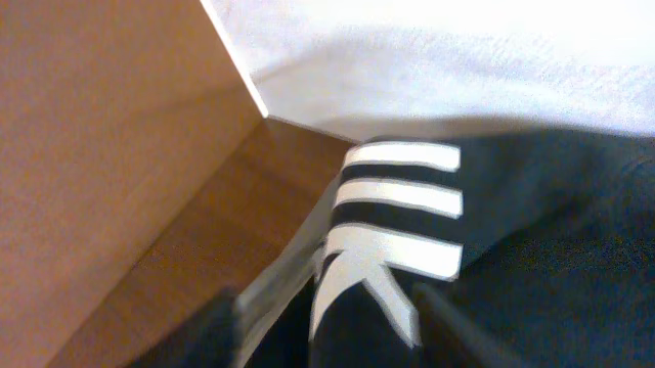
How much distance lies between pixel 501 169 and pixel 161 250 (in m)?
0.352

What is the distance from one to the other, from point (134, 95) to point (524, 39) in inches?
12.87

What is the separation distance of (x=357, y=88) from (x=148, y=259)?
29.3cm

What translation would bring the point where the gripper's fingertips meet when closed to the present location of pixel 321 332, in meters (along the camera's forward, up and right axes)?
(0.059, -0.035, -0.002)

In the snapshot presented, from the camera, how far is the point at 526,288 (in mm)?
140

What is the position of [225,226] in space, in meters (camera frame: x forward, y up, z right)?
(0.373, -0.047, -0.116)

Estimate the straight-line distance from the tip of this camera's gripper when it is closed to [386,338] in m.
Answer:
0.067

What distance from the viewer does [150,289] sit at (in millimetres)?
344

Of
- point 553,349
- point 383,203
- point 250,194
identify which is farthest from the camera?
point 250,194

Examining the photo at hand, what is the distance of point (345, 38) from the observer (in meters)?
0.282

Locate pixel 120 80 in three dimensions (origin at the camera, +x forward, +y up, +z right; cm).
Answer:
(30.2, 9.6, -19.1)

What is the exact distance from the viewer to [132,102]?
0.317 meters

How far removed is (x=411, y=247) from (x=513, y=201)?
0.187 feet

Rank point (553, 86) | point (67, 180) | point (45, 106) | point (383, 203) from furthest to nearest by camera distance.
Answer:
point (67, 180), point (45, 106), point (553, 86), point (383, 203)

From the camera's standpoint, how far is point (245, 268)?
332 millimetres

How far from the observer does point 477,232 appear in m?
0.166

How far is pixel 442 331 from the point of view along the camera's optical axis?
0.072m

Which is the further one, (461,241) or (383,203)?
(383,203)

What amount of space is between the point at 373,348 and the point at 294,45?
280 millimetres

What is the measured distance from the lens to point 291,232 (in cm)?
34.3

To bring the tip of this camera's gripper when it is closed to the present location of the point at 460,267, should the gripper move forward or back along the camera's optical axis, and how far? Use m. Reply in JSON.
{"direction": "forward", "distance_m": 0.064}

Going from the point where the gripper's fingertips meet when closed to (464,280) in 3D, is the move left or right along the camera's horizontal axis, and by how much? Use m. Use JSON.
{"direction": "right", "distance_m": 0.064}

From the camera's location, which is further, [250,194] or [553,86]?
[250,194]

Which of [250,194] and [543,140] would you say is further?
[250,194]

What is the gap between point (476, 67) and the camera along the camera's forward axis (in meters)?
0.237

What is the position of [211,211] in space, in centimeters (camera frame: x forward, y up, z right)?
(39.1, -3.1, -13.8)

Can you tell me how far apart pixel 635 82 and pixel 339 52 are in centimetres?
20.9
